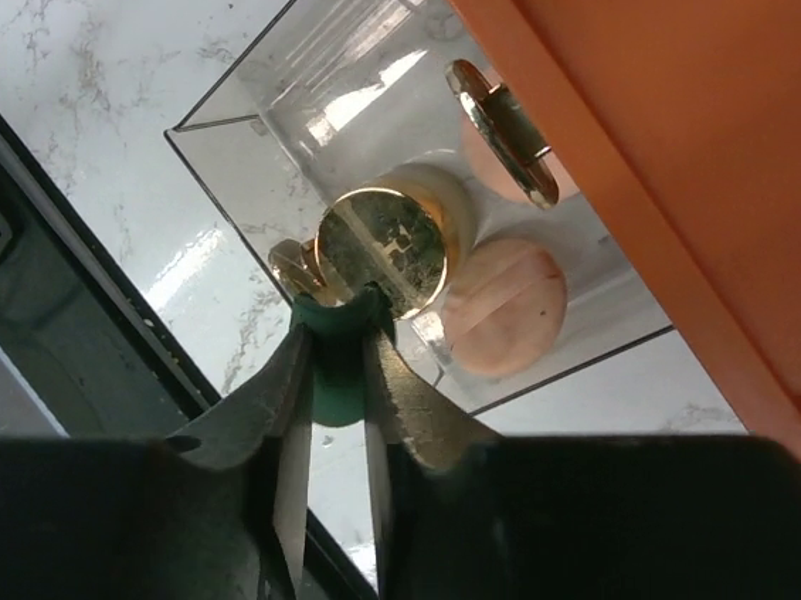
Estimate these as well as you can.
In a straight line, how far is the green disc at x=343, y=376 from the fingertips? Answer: The gap is 0.4 inches.
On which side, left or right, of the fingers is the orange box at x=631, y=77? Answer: Right!
